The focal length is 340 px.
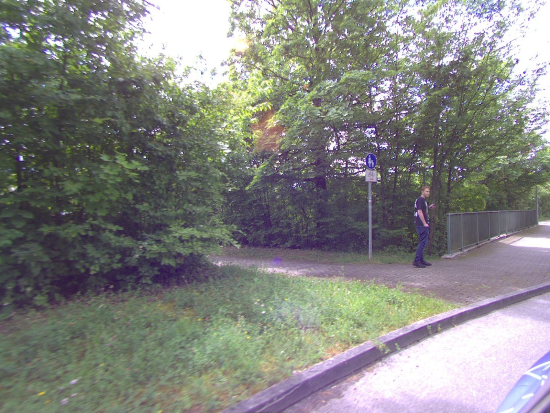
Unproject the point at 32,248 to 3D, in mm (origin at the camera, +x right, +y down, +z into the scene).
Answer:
(-2590, 431, 3552)

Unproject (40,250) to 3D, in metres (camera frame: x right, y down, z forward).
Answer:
(-2.64, 0.47, 3.73)

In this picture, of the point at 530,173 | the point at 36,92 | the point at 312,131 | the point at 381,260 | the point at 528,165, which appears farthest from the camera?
the point at 530,173

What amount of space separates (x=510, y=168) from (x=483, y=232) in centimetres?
1271

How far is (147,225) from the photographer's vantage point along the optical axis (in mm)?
5925

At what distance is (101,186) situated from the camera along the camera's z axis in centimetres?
420

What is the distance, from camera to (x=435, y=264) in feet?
26.1

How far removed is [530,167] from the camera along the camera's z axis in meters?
20.9

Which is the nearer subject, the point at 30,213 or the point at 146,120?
the point at 30,213

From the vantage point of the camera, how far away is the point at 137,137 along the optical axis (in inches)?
229

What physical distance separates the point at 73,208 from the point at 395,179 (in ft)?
33.4

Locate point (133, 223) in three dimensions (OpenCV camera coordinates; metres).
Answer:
(-2.12, 0.25, 5.01)

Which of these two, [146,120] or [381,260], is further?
[381,260]

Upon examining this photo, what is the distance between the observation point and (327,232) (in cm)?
1080

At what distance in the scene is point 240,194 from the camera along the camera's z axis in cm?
1321

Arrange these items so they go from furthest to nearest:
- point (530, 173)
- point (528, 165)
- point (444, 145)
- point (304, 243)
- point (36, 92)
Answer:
1. point (530, 173)
2. point (528, 165)
3. point (304, 243)
4. point (444, 145)
5. point (36, 92)

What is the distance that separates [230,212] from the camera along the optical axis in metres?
14.1

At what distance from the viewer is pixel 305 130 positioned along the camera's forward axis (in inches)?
341

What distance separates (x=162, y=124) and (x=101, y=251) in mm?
1940

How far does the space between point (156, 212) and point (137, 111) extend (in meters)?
1.39

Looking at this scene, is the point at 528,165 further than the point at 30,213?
Yes

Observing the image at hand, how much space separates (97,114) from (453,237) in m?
9.21

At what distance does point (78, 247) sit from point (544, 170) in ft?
79.9
